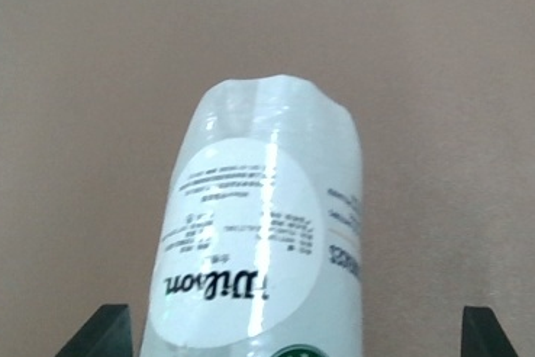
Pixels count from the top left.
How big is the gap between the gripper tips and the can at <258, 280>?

22 mm.

